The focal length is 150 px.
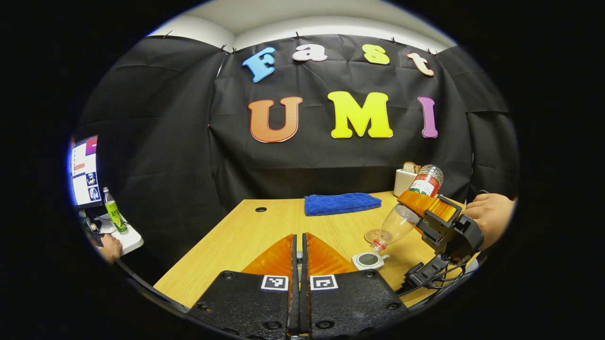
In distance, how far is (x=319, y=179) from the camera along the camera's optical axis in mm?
756

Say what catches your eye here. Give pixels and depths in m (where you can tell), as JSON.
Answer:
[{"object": "green bottle", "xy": [113, 215]}, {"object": "monitor", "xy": [85, 170]}, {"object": "white toaster", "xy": [404, 182], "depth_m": 0.606}, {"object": "coaster", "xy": [376, 235]}, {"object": "wooden table", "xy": [245, 241], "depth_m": 0.380}, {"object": "teapot", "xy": [369, 259], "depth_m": 0.229}]

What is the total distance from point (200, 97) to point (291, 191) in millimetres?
837

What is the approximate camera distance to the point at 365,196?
658 mm

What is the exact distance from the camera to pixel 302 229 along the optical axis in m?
0.463

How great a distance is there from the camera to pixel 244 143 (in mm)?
760

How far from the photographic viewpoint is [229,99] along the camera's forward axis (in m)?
0.743

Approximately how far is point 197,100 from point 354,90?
890mm

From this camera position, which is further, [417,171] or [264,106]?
[264,106]

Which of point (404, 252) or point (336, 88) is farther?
point (336, 88)

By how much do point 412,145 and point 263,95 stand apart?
0.915 m

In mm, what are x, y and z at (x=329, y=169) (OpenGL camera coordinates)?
(142, 16, -742)

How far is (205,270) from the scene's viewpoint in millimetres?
220

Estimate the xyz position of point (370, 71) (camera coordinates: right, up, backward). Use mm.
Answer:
(416, 690, -633)

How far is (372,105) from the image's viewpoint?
66.8 centimetres

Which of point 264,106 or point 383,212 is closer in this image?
point 383,212

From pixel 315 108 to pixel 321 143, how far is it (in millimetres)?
219

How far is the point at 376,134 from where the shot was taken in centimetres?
69.2
